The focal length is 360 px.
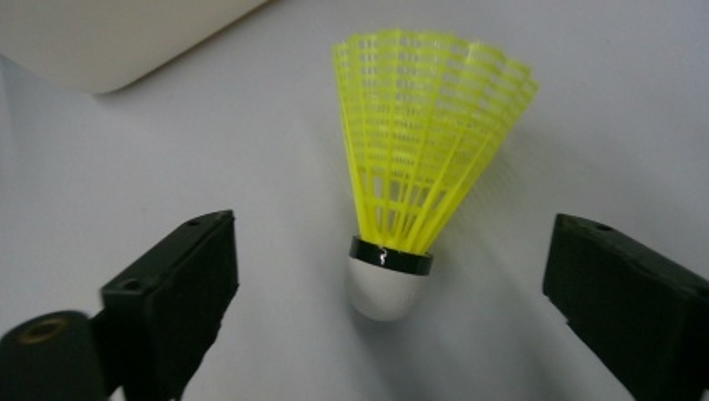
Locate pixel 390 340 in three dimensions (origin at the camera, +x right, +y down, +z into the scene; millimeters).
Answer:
(12, 48, 124)

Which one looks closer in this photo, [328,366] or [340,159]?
[328,366]

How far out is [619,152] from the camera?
12.9 cm

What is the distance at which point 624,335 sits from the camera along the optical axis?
68mm

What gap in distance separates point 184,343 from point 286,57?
145 mm

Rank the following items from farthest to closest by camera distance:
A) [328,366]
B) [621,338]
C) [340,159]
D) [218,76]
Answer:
[218,76] > [340,159] > [328,366] > [621,338]

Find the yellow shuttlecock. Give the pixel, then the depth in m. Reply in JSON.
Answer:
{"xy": [418, 167], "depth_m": 0.104}

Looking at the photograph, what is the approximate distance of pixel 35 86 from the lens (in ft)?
0.68

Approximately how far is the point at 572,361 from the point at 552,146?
0.07 meters

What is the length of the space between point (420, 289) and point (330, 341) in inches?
1.51

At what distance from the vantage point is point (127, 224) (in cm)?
16.3

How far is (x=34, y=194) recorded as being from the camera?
0.18 meters

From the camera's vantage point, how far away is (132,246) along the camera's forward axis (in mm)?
158

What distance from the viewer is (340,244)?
0.456 feet

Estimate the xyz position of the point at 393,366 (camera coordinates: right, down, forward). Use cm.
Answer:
(1.3, 5.6, 12.1)

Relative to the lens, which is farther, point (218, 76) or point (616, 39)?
point (218, 76)

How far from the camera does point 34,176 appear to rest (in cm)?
18.5

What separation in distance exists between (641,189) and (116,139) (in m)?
0.23
